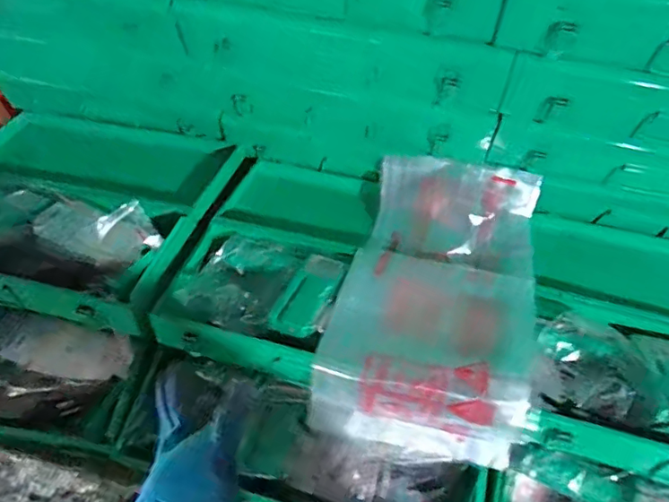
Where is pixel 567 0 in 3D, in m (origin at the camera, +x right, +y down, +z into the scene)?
(0.195, -0.210, 0.437)

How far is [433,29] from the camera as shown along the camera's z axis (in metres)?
0.507

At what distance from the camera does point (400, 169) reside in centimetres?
64.7

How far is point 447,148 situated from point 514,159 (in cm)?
7.9

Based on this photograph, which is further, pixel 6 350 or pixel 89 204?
pixel 89 204

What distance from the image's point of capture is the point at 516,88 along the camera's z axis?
53.2 centimetres

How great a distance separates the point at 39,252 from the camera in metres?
0.601

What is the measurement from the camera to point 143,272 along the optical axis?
553mm

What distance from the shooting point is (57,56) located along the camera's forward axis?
723mm

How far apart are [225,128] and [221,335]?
0.990 ft

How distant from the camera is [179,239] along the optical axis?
0.596 m

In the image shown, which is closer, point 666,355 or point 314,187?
point 666,355

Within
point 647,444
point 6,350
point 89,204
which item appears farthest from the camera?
point 89,204

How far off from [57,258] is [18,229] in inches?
2.16

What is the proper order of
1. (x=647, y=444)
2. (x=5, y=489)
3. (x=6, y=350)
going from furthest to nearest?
(x=5, y=489)
(x=6, y=350)
(x=647, y=444)

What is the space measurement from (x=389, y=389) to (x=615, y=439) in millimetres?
226

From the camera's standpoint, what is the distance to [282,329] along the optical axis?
0.515m

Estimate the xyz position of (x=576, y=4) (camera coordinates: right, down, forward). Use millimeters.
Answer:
(203, -208, 438)

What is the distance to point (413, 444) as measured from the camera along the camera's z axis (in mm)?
513

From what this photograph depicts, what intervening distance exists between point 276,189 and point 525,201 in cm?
32.0

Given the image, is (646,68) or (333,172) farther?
(333,172)

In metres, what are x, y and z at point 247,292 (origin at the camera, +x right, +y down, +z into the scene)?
(-0.092, 0.044, 0.550)

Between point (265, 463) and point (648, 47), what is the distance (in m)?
0.528
